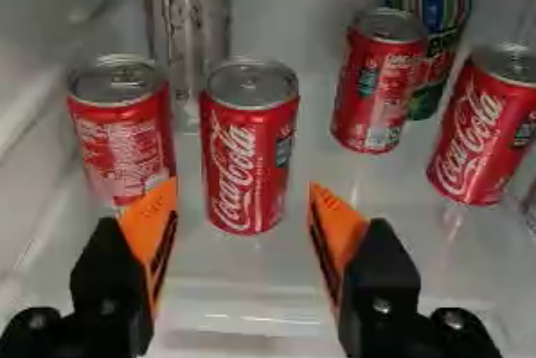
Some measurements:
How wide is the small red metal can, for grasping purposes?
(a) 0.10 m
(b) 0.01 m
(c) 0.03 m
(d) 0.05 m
d
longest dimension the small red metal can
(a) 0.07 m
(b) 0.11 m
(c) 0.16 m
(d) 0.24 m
b
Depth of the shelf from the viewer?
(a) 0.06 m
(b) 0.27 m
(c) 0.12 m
b
